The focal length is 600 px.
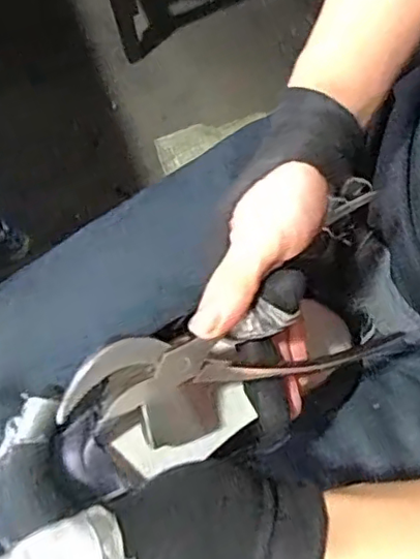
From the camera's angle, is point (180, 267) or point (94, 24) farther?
point (94, 24)

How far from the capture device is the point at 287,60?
4.037ft

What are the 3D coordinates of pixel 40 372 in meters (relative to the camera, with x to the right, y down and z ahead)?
(-0.100, 0.050, 0.397)

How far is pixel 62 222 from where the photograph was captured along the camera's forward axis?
1.14 m

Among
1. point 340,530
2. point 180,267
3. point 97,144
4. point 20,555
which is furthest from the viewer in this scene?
point 97,144

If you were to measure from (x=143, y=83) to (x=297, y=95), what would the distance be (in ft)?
3.17

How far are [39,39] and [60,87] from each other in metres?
0.11

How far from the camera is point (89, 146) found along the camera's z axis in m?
1.17

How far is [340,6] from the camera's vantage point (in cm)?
33.9

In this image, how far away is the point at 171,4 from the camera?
120.7cm

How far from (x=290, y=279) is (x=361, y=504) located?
10.5cm

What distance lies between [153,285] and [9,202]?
0.79 m

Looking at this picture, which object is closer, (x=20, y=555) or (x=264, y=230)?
(x=20, y=555)

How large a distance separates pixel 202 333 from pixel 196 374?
2.1 cm

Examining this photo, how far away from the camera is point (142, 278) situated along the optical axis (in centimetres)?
41.3

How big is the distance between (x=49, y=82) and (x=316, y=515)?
3.631 feet

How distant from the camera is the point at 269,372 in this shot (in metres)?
0.33

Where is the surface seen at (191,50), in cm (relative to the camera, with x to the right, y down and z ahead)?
(-4.3, -49.4, 122.8)

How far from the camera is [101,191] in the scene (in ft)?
3.81

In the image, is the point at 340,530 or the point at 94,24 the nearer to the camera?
the point at 340,530

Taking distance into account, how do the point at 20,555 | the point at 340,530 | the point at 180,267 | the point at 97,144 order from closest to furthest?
1. the point at 20,555
2. the point at 340,530
3. the point at 180,267
4. the point at 97,144

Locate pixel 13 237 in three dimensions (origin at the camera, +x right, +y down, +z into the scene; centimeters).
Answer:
(-34.5, -8.5, 111.0)

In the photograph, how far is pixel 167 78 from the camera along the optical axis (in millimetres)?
1218
